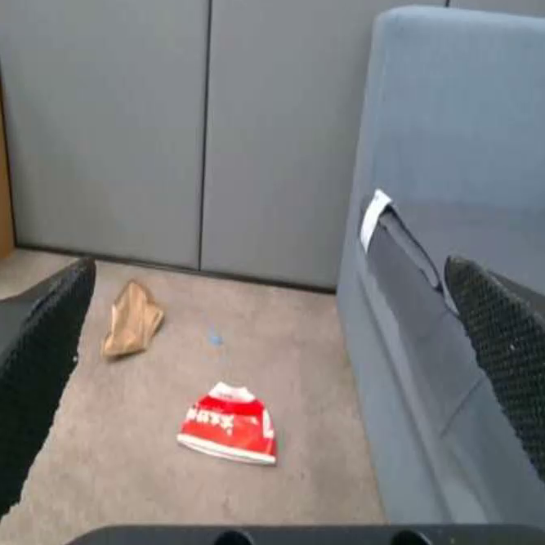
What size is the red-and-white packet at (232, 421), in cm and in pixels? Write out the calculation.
Actual size: about 16.1 cm
Edges: (186, 413), (275, 430)
Size in the image = sqrt((275 - 186)^2 + (430 - 413)^2) = 91 px
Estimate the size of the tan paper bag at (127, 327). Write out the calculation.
Actual size: about 18.0 cm
Edges: (108, 359), (150, 293)
Size in the image = sqrt((150 - 108)^2 + (359 - 293)^2) = 78 px
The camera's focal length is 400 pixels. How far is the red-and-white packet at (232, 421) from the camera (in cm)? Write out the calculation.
Distance = focal length * actual size / size in the image = 400 * 16.1 / 91 = 70.8 cm
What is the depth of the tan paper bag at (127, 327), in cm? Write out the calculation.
Distance = focal length * actual size / size in the image = 400 * 18.0 / 78 = 92.3 cm
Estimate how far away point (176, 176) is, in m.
1.162
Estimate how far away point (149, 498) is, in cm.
61.0
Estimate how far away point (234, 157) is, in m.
1.134
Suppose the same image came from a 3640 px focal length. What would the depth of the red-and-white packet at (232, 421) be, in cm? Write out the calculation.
Distance = focal length * actual size / size in the image = 3640 * 16.1 / 91 = 644.0 cm
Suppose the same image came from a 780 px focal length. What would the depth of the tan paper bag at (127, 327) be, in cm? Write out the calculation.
Distance = focal length * actual size / size in the image = 780 * 18.0 / 78 = 180.0 cm
